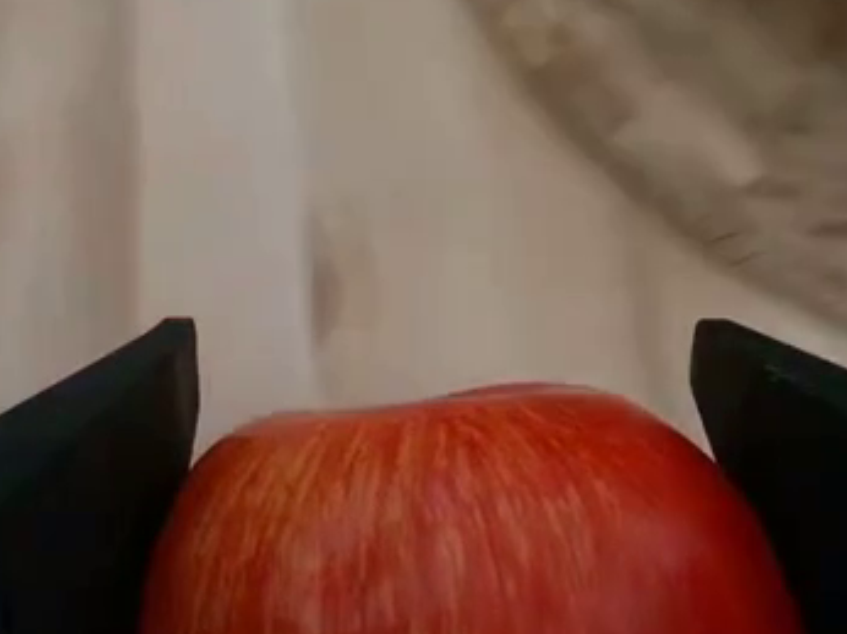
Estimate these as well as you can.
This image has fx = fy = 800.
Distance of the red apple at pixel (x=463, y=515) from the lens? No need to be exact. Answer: It's 74 millimetres away.
